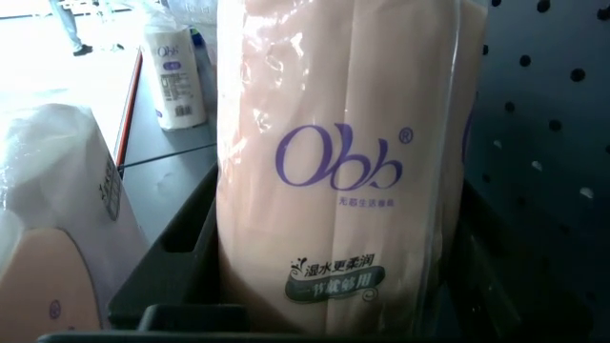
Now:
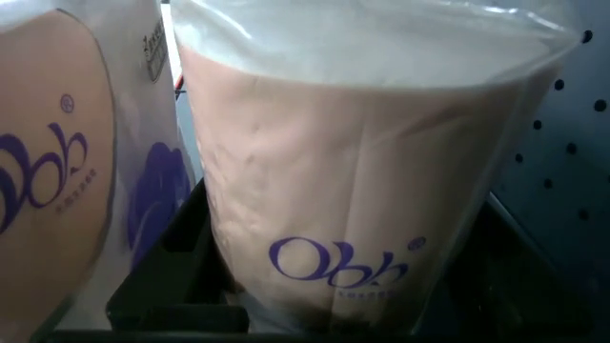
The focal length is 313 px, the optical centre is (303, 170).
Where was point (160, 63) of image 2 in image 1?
[117, 198]
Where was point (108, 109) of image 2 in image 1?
[87, 283]
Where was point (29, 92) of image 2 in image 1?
[23, 327]
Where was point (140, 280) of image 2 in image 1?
on the gripper
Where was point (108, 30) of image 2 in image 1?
[71, 210]
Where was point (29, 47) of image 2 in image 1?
[15, 285]
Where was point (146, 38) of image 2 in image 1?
[101, 186]
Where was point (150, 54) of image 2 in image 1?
[107, 198]
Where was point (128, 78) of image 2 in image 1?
[96, 239]
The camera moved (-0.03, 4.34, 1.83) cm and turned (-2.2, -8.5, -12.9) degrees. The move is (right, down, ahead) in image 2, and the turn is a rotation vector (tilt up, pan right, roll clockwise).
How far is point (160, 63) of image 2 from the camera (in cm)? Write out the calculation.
Same point in image 1: (117, 198)
Lens distortion: small
With the camera's turn undone = (117, 198) rotated by (2.2, 8.5, 12.9) degrees = (175, 150)
Parallax in y = 150 − 63 = 87 px
Pixels from centre = 150 − 170 = -20 px
Depth = (focal length × move down − pixels from centre × move ahead) ÷ parallax = (313 × 4.34 − (-20) × 1.83) ÷ 87 = (1358.42 − (-36.6)) ÷ 87 = 1395.02 ÷ 87 = 16.0 cm
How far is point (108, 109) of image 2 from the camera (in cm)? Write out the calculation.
Same point in image 1: (87, 283)
Lens distortion: small
With the camera's turn undone = (87, 283) rotated by (2.2, 8.5, 12.9) degrees = (135, 219)
Parallax in y = 219 − 109 = 110 px
Pixels from centre = 219 − 170 = 49 px
Depth = (focal length × move down − pixels from centre × move ahead) ÷ parallax = (313 × 4.34 − 49 × 1.83) ÷ 110 = (1358.42 − 89.67) ÷ 110 = 1268.75 ÷ 110 = 11.5 cm
